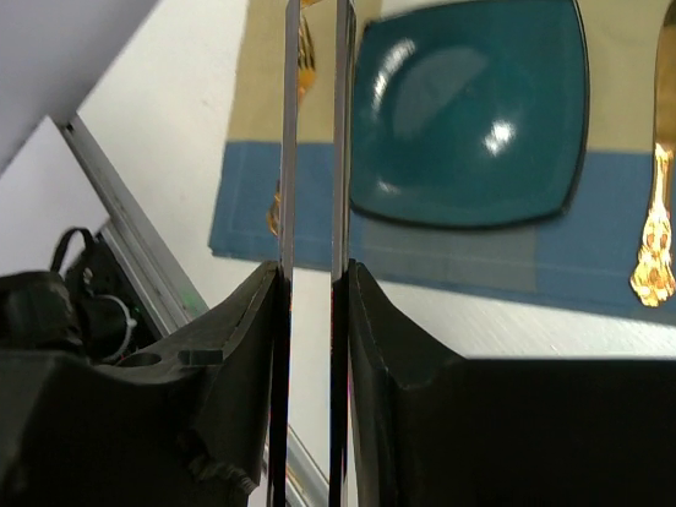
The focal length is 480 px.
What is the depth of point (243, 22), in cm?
50.6
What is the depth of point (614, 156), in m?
0.341
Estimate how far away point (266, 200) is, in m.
0.459
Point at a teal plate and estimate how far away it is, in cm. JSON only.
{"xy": [472, 91], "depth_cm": 37.1}
